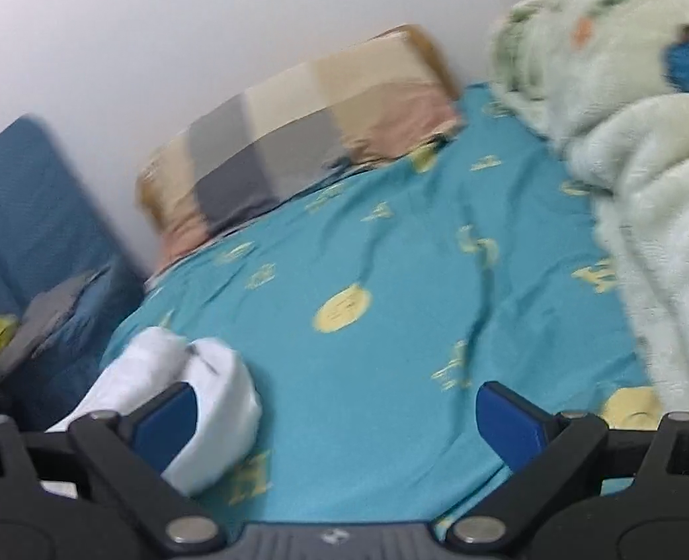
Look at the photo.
Q: Looking at this photo, what's the depth of the spot at 235,194?
A: 39.5in
Q: Find the distance between the spot at 201,275 and the spot at 235,194.
A: 8.6in
Q: For this image, determine the depth of the spot at 640,327.
A: 11.5in
Q: camera to the spot at 433,27 longer than camera to the spot at 676,280? Write 1 for yes and 0 for no.
A: 1
Q: The spot at 317,16 or the spot at 201,275: which one is farther away from the camera?
A: the spot at 317,16
